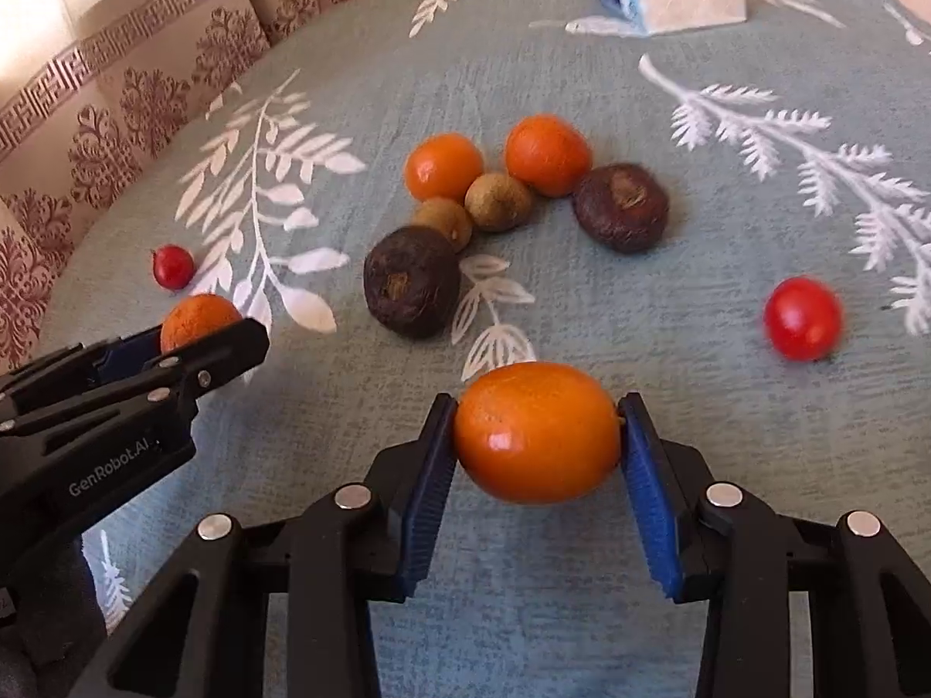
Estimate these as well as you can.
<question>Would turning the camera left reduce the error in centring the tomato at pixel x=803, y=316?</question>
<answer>No.</answer>
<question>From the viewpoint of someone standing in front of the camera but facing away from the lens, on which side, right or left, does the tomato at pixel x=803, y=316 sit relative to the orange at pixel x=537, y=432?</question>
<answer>Right.</answer>
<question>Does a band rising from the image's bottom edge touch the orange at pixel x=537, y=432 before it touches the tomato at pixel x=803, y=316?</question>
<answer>Yes.</answer>
